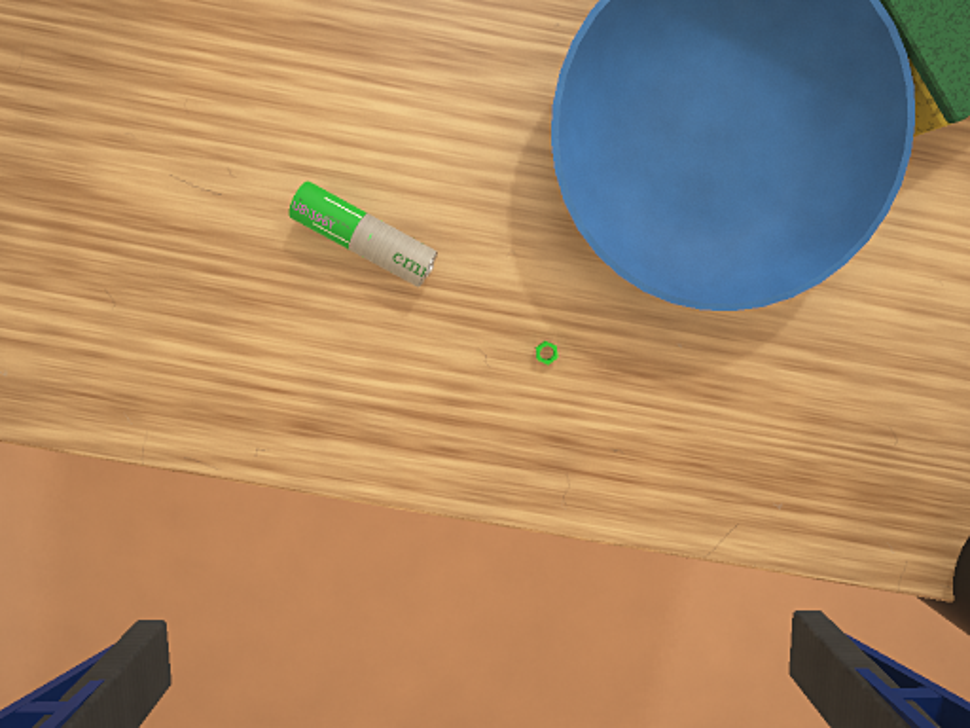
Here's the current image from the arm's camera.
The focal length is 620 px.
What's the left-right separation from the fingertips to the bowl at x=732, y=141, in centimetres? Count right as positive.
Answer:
11.3
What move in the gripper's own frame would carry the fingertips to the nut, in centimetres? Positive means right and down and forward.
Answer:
[3.5, -2.8, 18.5]
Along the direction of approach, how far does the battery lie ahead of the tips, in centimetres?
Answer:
17.3
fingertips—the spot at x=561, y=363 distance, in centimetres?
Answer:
19.6
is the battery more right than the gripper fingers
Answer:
No
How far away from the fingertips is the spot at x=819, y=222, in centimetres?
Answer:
24.6
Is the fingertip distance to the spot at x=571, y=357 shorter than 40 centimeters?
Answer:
Yes
